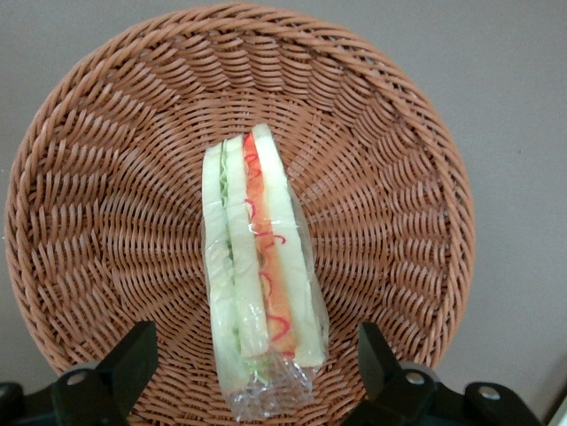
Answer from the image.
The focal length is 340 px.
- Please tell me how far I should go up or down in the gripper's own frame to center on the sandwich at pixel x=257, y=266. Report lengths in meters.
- Up 0.030m.
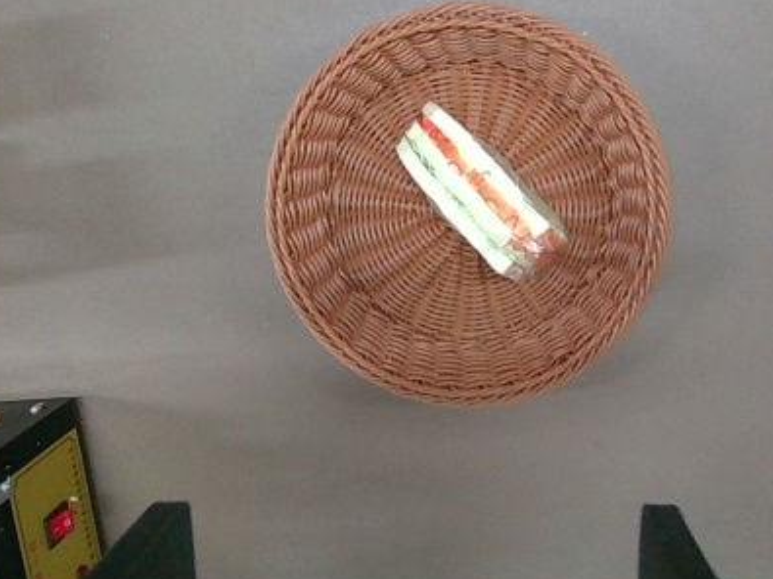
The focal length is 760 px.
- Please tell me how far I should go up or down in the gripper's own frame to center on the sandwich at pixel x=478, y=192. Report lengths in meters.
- Up 0.048m.
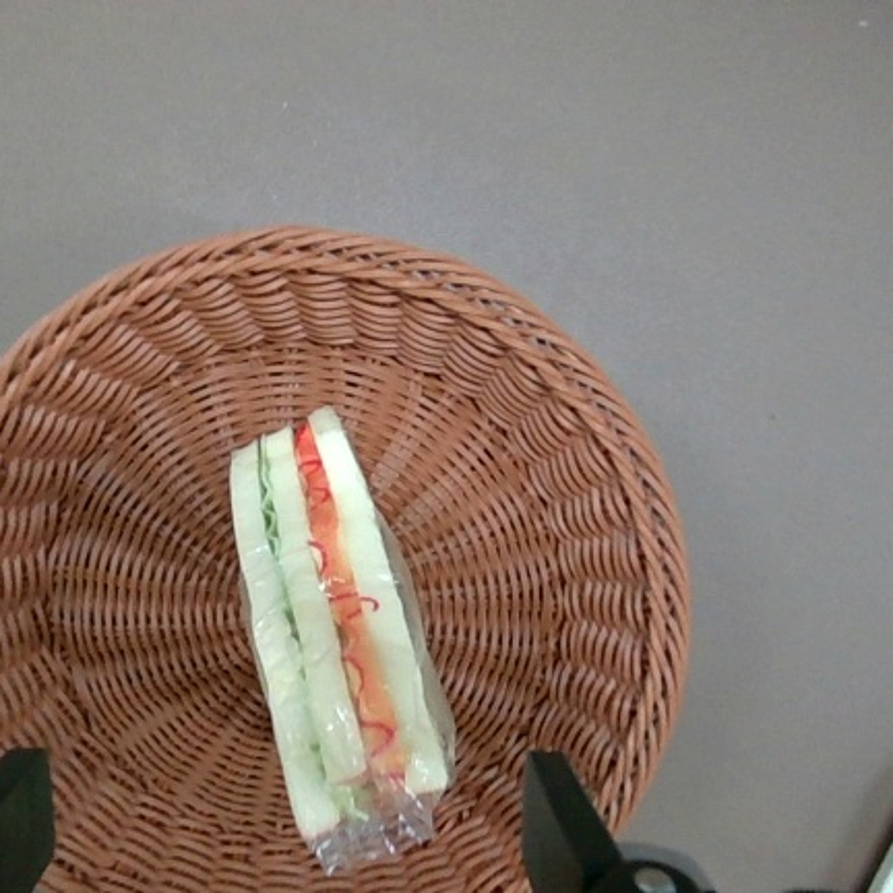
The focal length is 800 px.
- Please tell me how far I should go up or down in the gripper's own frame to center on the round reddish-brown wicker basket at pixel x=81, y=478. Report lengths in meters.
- Up 0.035m.
